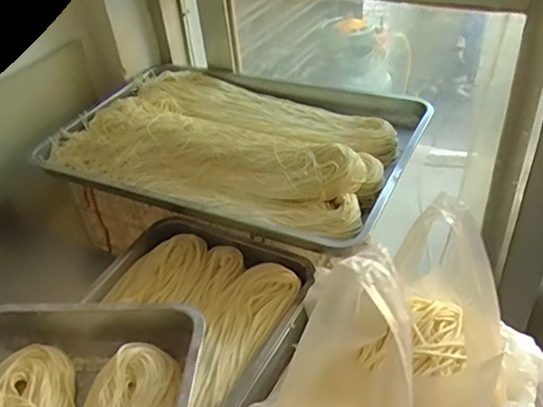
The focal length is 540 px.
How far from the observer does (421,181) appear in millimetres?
2382

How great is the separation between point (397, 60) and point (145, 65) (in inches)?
56.77

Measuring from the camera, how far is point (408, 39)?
2.000 metres

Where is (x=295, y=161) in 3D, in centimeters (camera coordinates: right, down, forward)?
(3.5, -6.0, 76.6)

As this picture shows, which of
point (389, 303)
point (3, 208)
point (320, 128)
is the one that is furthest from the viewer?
point (3, 208)

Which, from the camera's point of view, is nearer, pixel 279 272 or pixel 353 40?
pixel 279 272

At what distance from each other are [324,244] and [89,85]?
2.089 ft

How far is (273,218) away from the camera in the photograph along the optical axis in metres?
0.729

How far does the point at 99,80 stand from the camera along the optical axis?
3.457 ft

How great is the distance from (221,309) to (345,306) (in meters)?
0.330

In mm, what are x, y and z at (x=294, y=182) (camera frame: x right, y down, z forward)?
(32, -30, 750)

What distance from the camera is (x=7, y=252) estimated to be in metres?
0.991

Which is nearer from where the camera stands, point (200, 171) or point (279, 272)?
point (279, 272)

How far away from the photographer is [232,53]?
103.3cm

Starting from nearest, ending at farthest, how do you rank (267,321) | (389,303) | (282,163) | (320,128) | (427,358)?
(389,303) < (427,358) < (267,321) < (282,163) < (320,128)

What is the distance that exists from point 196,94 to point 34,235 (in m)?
0.403

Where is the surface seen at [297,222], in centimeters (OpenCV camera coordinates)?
(3.5, 2.6, 71.0)

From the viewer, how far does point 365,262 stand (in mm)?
347

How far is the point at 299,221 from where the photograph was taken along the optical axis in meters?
0.711

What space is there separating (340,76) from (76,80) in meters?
0.507

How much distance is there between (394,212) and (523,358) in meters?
1.119

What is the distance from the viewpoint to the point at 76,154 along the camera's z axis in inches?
34.95

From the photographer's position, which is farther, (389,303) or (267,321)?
(267,321)
